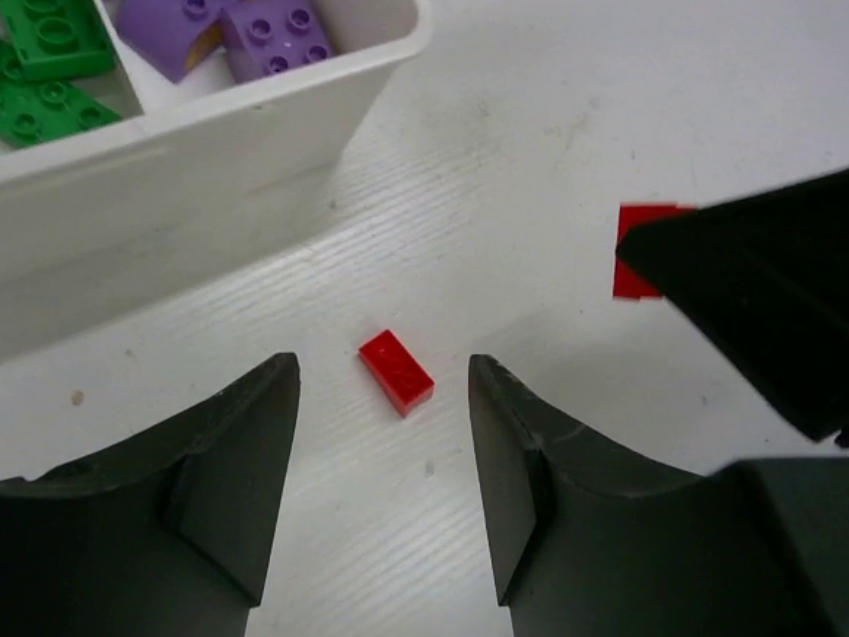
**If the red lego at x=401, y=376 were moved halfway toward the purple lego at x=272, y=34, would it then be left of the purple lego at x=272, y=34 in the camera's view?**
No.

**Suppose a detector swapped the horizontal pixel positions of the purple lego at x=272, y=34 and the red lego at x=401, y=376, with x growing rightward. Would the x-value it gives the purple lego at x=272, y=34 be too small or too large?**
Too large.

